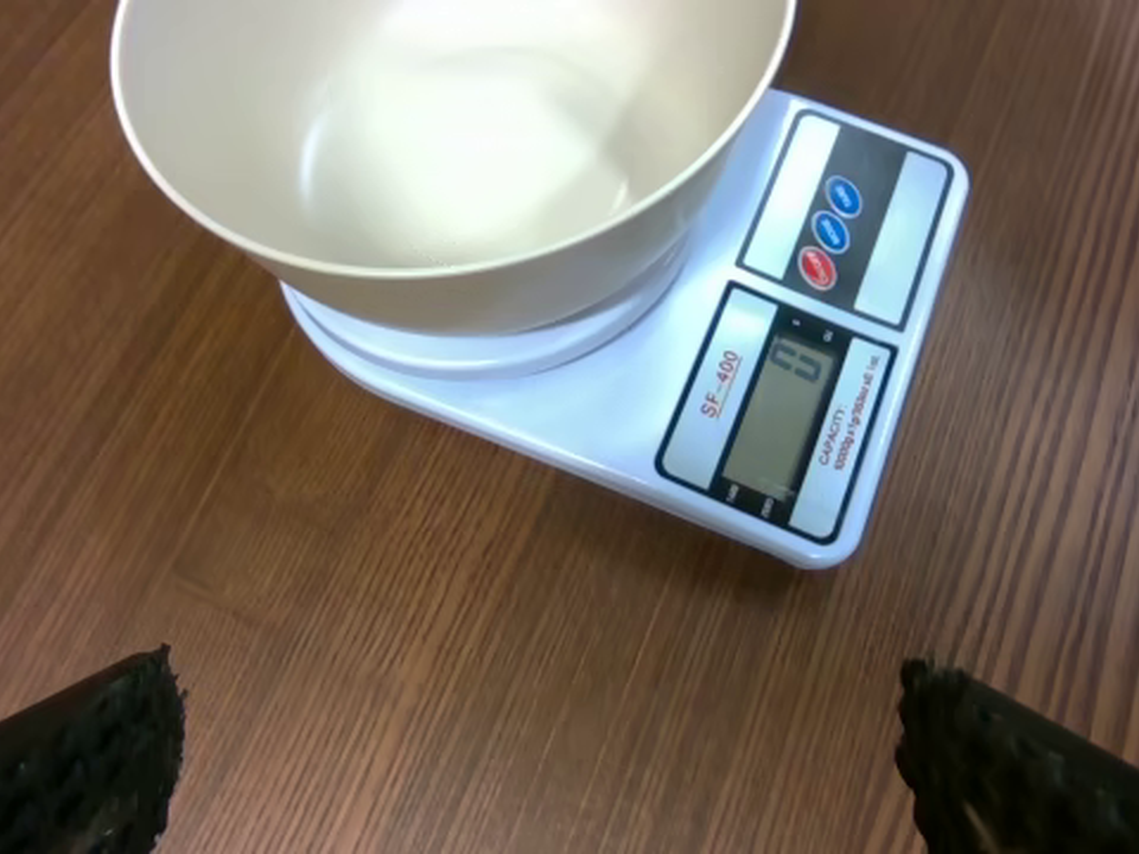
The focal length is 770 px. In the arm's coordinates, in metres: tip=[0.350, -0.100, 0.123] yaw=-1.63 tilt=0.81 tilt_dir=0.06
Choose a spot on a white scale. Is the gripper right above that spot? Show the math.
White scale: at (710, 394)
Where the gripper would land: (611, 706)
Error right in the image ≈ 0.032 m
Error up in the image ≈ 0.088 m
Image right, in the arm's axes = (cos(yaw), sin(yaw)) = (cos(-1.63), sin(-1.63)) = (-0.059, -0.998)
Image up, in the arm's axes = (-sin(yaw), cos(yaw)) = (0.998, -0.059)
Move = error right × image right + error up × image up = 0.032 × (-0.059, -0.998) + 0.088 × (0.998, -0.059) = (0.086, -0.037) m
Goal = tip + move = (0.350, -0.100) + (0.086, -0.037) = (0.436, -0.137) m
Distance to move = √(0.086² + (-0.037)²) = 0.094 m
Lined up (within 0.02 m)? 0.094 ≥ 0.02, so no
